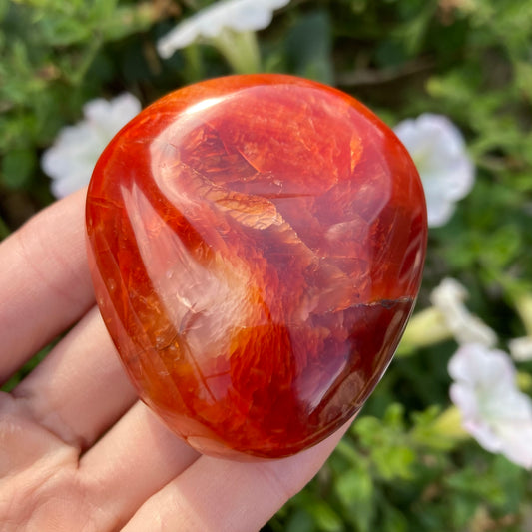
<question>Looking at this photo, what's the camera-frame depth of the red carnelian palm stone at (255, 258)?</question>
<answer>About 16.1 cm from the camera.</answer>
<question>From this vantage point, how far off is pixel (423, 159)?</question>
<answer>About 22.4 cm from the camera.</answer>
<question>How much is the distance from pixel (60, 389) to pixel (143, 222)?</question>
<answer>Just about 5.2 cm.</answer>
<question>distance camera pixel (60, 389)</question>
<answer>Maybe 19.8 cm.</answer>
